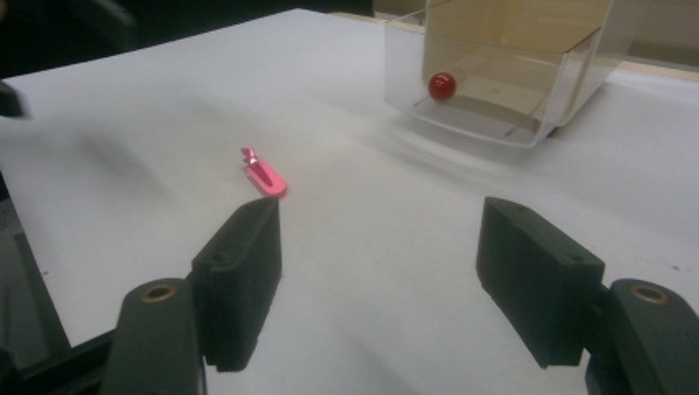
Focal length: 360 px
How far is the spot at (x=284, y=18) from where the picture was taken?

approx. 593 mm

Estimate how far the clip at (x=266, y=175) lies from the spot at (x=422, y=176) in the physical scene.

approx. 110 mm

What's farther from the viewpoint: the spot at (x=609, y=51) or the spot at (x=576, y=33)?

the spot at (x=576, y=33)

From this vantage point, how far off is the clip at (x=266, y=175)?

approx. 253 mm

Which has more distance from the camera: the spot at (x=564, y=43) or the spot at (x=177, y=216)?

the spot at (x=564, y=43)

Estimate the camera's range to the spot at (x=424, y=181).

approx. 249 mm

